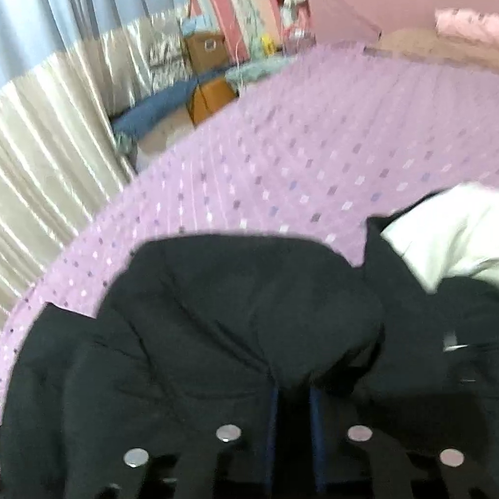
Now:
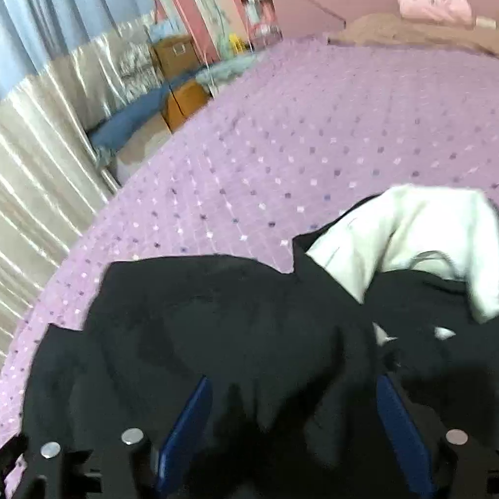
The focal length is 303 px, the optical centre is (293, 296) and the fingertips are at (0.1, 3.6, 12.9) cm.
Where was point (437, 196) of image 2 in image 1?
out of view
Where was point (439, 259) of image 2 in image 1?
out of view
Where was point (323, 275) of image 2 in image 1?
[400, 267]
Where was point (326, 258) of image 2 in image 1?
[402, 247]
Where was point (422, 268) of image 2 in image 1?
[482, 278]
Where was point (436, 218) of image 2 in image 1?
out of view
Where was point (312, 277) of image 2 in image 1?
[388, 268]
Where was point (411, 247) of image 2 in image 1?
[473, 253]
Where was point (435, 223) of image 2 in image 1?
out of view
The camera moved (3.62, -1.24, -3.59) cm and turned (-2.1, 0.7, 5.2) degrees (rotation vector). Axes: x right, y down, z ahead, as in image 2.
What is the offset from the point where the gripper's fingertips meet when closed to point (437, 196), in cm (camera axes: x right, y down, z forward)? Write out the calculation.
Match in image 1: out of view, so can't triangulate
Estimated depth ≈ 23.1 cm
Right of the camera ≈ 12.5 cm
Down from the camera ≈ -8.7 cm
From the fingertips = (right, down, depth) − fingertips = (12.5, -8.7, 23.1) − (0.1, 3.6, 12.9) = (12.4, -12.3, 10.2) cm
Would closing now pinch that exact spot? no
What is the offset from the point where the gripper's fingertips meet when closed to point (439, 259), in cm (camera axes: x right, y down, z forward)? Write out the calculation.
Match in image 1: out of view, so can't triangulate
Estimated depth ≈ 22.2 cm
Right of the camera ≈ 11.8 cm
Down from the camera ≈ -3.0 cm
From the fingertips = (right, down, depth) − fingertips = (11.8, -3.0, 22.2) − (0.1, 3.6, 12.9) = (11.7, -6.6, 9.3) cm
Would closing now pinch that exact spot? no
